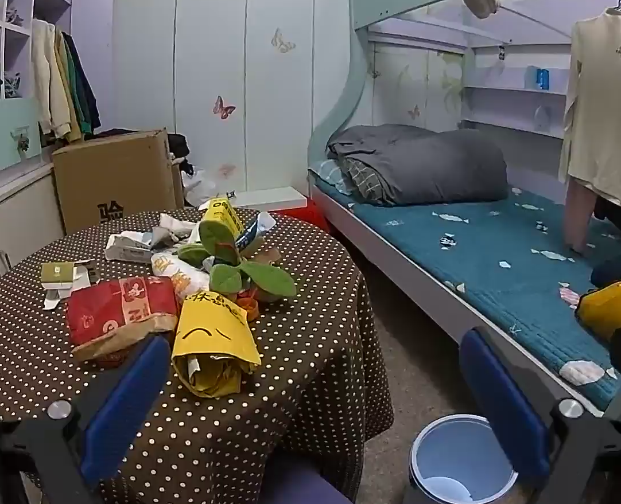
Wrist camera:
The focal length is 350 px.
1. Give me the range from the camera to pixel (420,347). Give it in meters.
1.32 m
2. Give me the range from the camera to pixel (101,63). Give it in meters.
1.42 m
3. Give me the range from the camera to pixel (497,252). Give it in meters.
1.12 m
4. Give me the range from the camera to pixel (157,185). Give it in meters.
1.21 m
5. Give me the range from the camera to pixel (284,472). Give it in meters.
0.39 m
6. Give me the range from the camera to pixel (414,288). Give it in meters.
1.15 m
